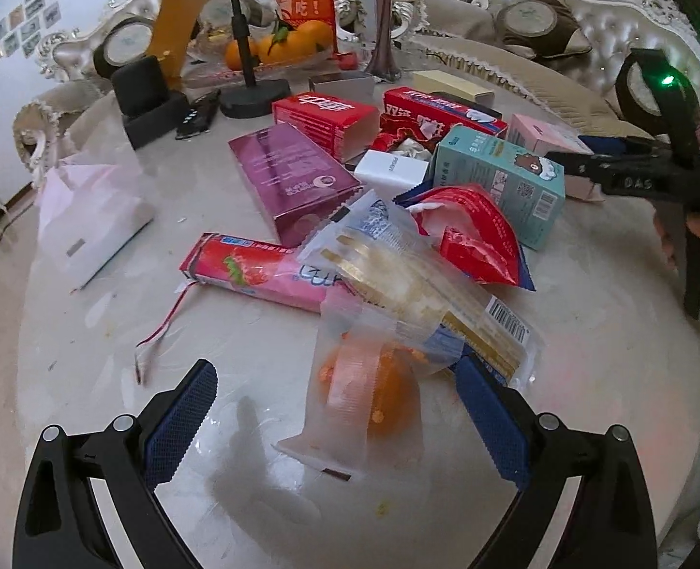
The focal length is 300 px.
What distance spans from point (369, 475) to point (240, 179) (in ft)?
0.746

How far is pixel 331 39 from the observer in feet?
1.343

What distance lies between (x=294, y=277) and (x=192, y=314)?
6.7 cm

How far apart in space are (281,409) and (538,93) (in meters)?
1.035

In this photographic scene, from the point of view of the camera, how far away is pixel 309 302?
5.36 inches

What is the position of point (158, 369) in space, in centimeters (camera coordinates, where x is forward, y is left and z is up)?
(12.9, 10.0, -4.6)

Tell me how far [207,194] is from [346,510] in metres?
0.235

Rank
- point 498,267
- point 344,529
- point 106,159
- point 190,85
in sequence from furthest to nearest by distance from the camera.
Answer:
point 190,85, point 106,159, point 498,267, point 344,529

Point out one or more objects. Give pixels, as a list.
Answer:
- clear wrapper (360, 398)

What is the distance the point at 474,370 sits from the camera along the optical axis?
96mm

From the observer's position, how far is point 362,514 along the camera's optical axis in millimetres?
93

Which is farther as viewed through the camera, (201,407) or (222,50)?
(222,50)

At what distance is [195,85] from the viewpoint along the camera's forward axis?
1.183 ft

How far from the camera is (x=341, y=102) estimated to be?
234 mm

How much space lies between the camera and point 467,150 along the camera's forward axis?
155mm

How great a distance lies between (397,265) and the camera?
0.382 feet

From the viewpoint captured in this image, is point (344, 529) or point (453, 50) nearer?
point (344, 529)

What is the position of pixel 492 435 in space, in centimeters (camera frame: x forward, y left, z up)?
(7.6, -4.5, -4.7)
